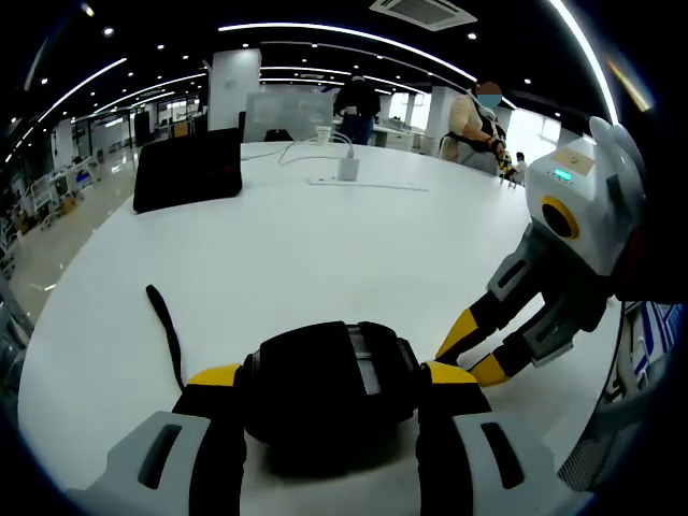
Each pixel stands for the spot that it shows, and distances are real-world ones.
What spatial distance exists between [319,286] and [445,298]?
140mm

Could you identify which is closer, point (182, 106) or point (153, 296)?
point (153, 296)

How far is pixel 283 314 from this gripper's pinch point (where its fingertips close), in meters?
0.096

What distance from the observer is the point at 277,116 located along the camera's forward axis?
942 millimetres

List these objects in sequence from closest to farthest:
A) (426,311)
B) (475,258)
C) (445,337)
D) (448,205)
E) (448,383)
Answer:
(448,383)
(445,337)
(426,311)
(475,258)
(448,205)

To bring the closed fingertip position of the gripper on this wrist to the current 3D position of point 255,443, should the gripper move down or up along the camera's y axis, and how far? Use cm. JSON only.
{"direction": "down", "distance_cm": 5.6}

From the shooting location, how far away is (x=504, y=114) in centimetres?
398.3

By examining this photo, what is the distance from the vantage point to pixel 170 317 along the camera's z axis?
0.163m

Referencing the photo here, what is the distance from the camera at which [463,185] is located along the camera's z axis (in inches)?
28.21

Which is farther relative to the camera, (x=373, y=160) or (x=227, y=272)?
(x=373, y=160)

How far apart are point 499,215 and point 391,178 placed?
0.332 metres

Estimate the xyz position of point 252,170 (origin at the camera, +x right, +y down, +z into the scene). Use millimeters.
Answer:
(-224, -234, 521)

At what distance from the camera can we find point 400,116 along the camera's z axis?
5.432 m

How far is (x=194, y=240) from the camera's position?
264mm

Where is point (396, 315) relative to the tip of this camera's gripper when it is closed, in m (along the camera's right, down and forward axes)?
(0.051, -0.007, 0.094)

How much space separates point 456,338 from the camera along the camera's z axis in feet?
0.495

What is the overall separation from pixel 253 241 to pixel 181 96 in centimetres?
627.9

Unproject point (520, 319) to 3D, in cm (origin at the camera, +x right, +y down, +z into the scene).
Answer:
(23.0, 7.4, 21.4)

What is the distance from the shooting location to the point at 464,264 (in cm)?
29.3

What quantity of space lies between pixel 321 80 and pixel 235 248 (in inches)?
271.07

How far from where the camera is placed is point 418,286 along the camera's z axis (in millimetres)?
246

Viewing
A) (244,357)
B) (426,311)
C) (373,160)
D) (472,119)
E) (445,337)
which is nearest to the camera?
(244,357)

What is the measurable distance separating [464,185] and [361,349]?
0.847m

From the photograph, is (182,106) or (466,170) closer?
(466,170)

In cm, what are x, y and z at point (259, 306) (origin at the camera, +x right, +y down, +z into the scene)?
(-7.3, 4.1, 19.7)

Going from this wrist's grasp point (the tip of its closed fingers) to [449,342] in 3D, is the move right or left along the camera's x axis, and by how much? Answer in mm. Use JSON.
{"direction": "right", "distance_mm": 83}

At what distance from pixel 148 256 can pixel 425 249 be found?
38.6 centimetres
